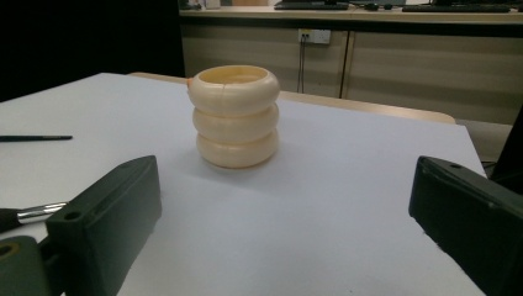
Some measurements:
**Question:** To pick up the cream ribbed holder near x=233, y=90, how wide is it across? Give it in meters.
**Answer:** I'd estimate 0.096 meters.

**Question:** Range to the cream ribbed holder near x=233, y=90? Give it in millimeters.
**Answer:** Approximately 265 millimeters.

